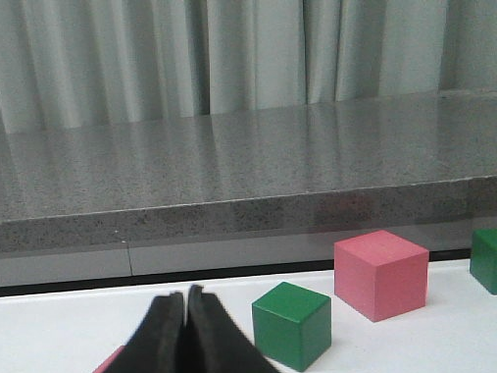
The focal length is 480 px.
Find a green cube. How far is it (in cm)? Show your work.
Pixel: (292, 325)
Edge pixels: (291, 284), (291, 367)
Size in pixels = 367 - 284 = 83 px
Actual size ≈ 7.0 cm
Depth = focal length * actual size / size in pixels = 480 * 7.0 / 83 = 40.5 cm
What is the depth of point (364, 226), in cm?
52.9
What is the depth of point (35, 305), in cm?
55.6
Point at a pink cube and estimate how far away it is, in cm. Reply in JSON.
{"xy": [380, 274], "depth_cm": 43.1}
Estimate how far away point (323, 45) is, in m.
1.033
